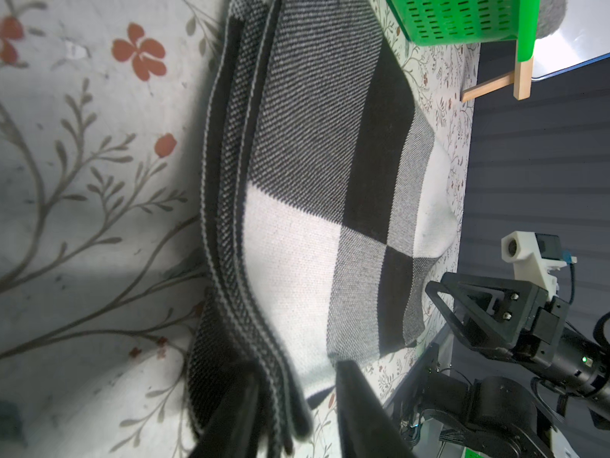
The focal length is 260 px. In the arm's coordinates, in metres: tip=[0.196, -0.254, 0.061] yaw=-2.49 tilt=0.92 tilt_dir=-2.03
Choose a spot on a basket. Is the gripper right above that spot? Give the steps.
Basket: at (432, 21)
Going straight down, the gripper lands at: (295, 372)
Gap right in the image ≈ 0.182 m
Gap up in the image ≈ 0.199 m
Image right, in the arm's axes = (cos(yaw), sin(yaw)) = (cos(-2.49), sin(-2.49)) = (-0.795, -0.606)
Image up, in the arm's axes = (-sin(yaw), cos(yaw)) = (0.606, -0.795)
Move = gap right × image right + gap up × image up = 0.182 × (-0.795, -0.606) + 0.199 × (0.606, -0.795) = (-0.024, -0.268) m
Goal = tip + move = (0.196, -0.254) + (-0.024, -0.268) = (0.172, -0.522) m
Distance to move = √((-0.024)² + (-0.268)²) = 0.269 m
Lined up (within 0.02 m)? 0.269 ≥ 0.02, so no
